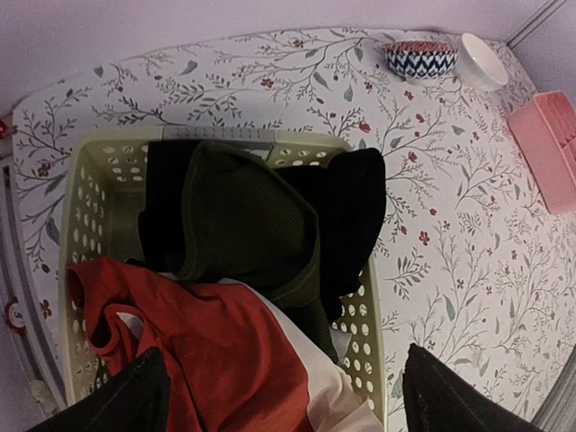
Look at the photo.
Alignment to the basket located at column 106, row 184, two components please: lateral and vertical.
You'd go 15.3cm left and 0.9cm up.
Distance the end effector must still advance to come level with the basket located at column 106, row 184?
That'd be 15.5cm.
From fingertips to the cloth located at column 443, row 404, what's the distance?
Looks like 5.2cm.
